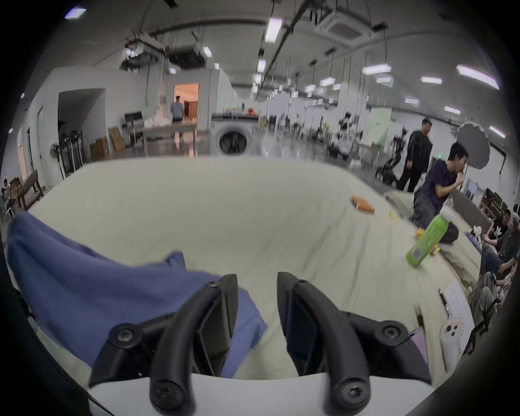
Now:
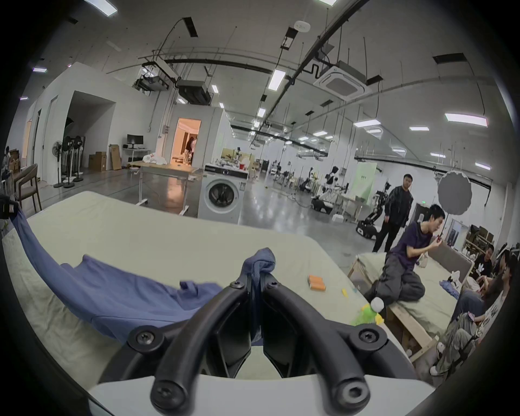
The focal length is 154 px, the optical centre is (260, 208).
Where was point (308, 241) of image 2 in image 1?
[337, 171]
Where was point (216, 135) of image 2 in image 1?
[217, 95]
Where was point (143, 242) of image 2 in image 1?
[147, 182]
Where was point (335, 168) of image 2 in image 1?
[348, 114]
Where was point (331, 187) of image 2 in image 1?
[346, 133]
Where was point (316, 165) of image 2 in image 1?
[327, 115]
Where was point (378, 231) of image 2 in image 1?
[398, 178]
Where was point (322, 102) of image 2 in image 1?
[326, 50]
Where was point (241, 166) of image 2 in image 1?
[250, 111]
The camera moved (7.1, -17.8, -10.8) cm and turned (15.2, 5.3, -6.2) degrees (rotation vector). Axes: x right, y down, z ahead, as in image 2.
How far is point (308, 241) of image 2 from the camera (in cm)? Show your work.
Match in image 1: (337, 171)
Lens distortion: too large to triangulate
Depth ≈ 104.6 cm
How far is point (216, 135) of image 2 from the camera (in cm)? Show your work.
Match in image 1: (217, 95)
Lens distortion: too large to triangulate
Depth ≈ 605.2 cm
